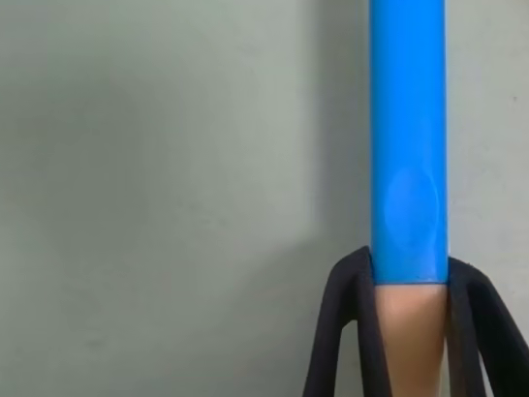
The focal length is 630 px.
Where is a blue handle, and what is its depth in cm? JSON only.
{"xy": [402, 84], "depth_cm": 11.3}
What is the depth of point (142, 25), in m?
0.147
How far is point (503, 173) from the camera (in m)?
0.146
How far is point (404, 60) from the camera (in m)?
0.113
